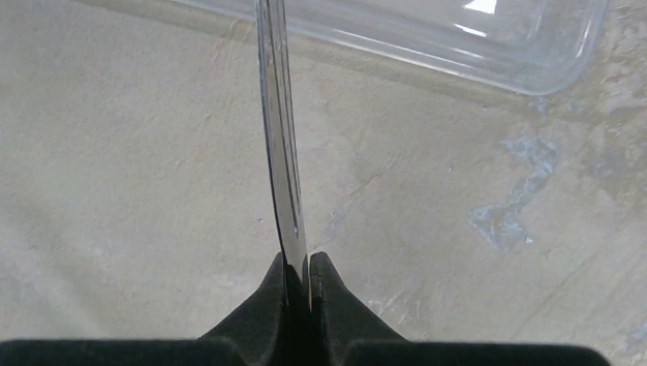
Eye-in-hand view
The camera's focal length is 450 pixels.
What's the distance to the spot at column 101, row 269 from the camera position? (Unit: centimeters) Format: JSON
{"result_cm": 19.6}
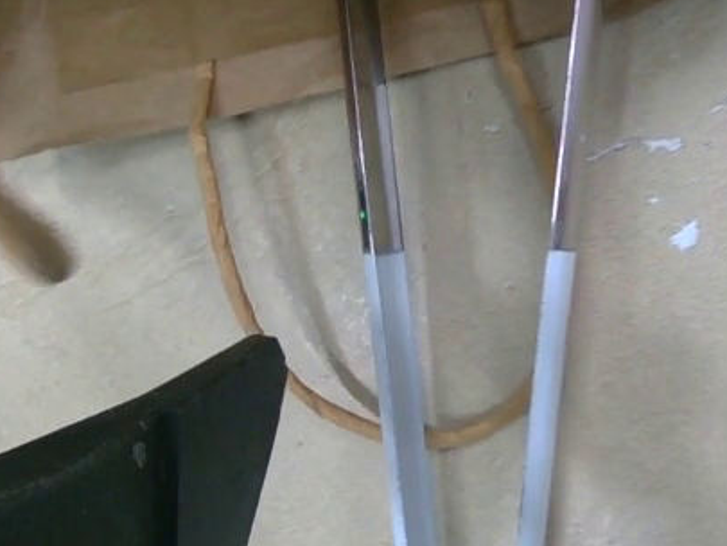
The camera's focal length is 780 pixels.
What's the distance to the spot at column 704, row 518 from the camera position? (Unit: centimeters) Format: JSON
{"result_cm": 16.6}
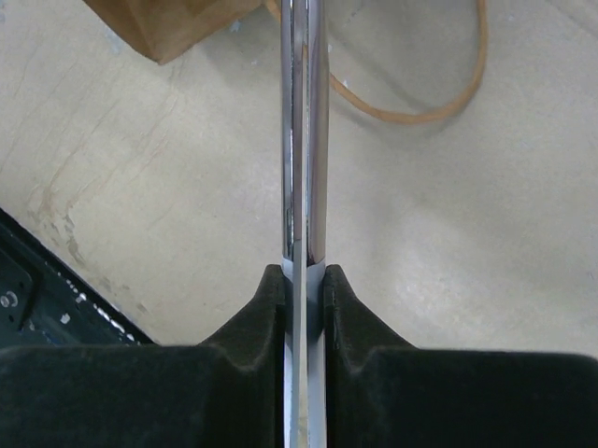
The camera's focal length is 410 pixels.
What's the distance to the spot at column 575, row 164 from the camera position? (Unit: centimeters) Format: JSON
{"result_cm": 18.0}
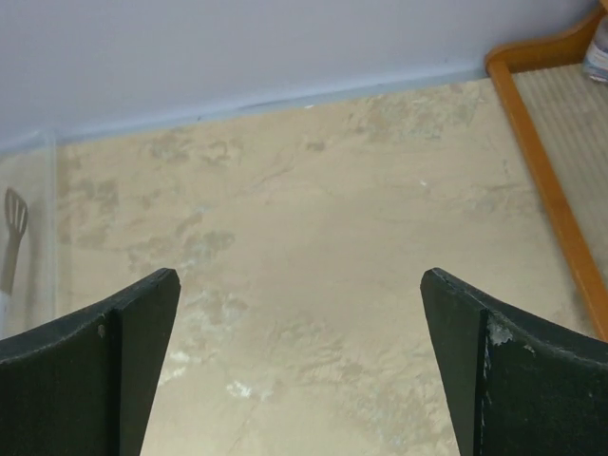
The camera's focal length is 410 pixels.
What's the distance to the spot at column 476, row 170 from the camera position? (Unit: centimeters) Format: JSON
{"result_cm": 44.5}
